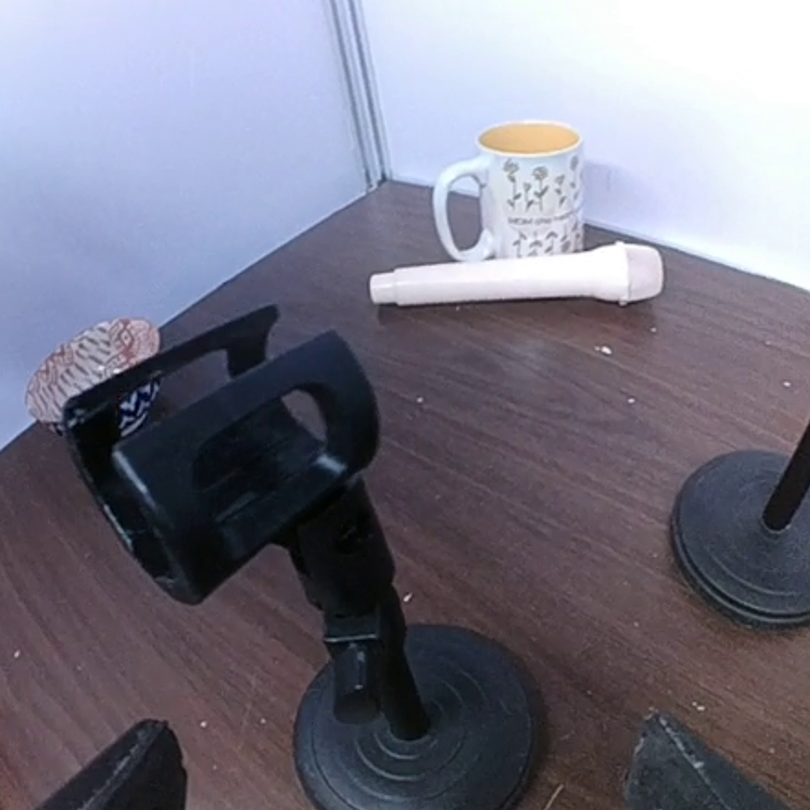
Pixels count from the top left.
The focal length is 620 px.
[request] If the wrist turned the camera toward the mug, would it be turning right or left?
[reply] right
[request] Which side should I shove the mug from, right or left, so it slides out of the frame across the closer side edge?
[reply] left
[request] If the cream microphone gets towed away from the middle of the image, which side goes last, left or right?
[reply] left
